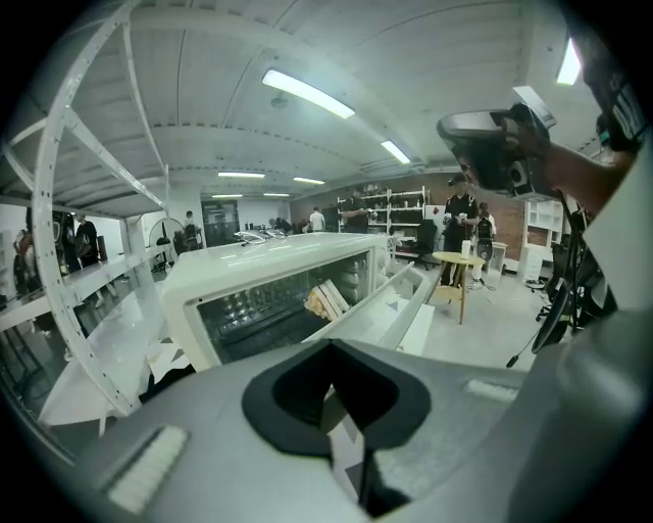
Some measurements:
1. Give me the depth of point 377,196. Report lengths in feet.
14 ft.
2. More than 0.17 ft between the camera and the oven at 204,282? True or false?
True.
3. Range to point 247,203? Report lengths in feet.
16 ft.
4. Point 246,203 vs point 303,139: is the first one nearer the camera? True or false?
False.
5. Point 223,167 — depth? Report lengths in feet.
11 ft.
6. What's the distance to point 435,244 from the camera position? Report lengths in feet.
11 ft.
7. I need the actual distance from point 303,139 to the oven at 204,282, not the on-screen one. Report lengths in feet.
12 ft.
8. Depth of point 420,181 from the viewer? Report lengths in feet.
12 ft.
